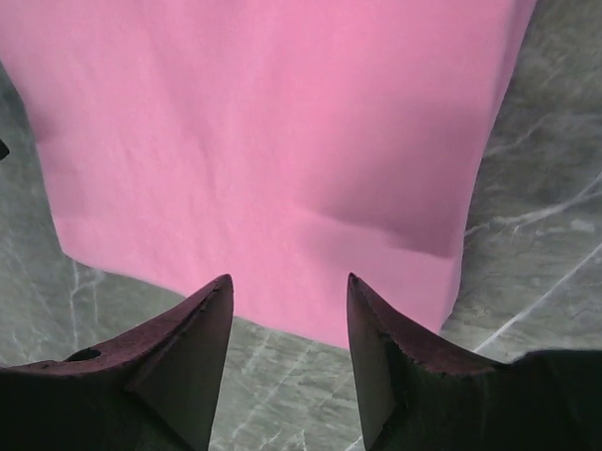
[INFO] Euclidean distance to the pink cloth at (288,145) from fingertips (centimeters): 6.2
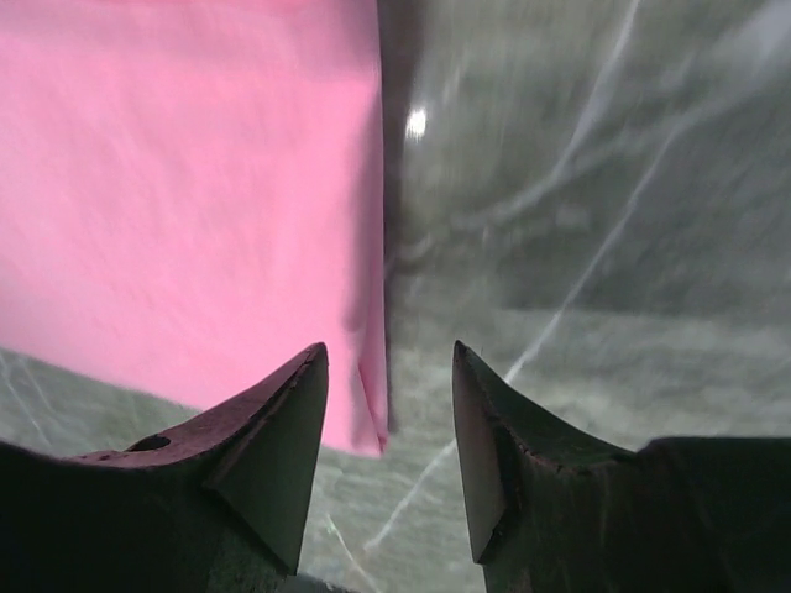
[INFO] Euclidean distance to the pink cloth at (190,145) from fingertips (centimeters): 8.6
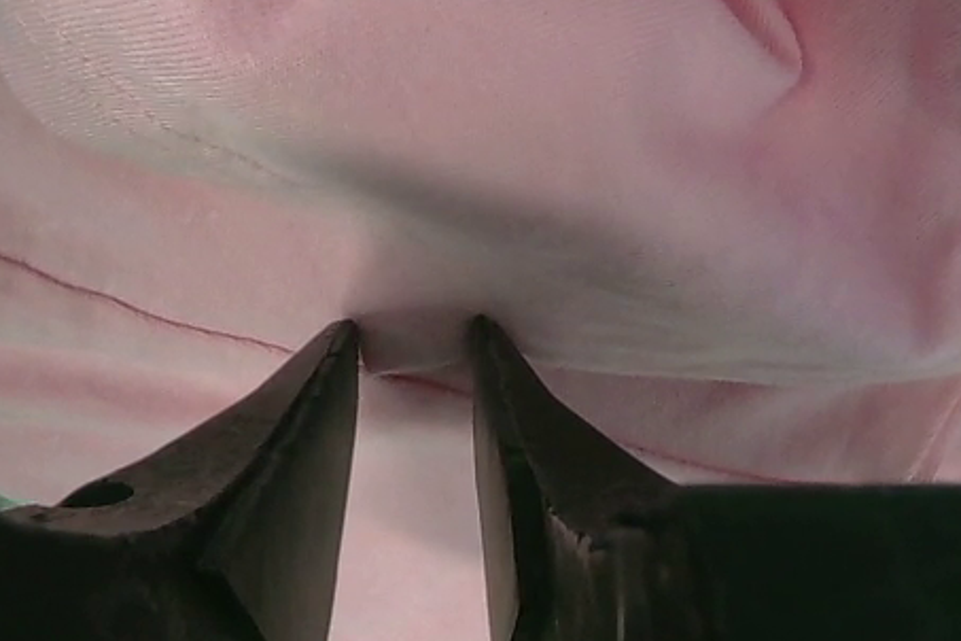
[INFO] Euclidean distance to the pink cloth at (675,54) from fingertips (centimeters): 7.4
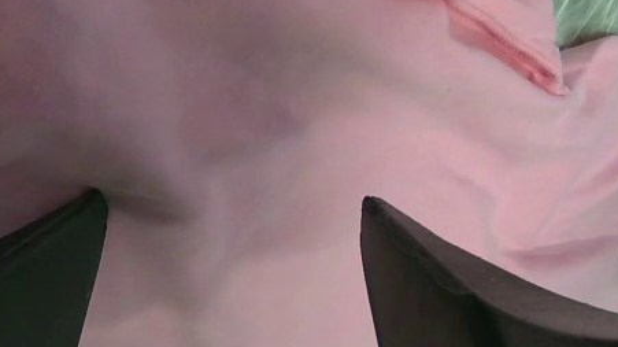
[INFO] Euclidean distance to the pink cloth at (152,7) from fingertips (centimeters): 5.7
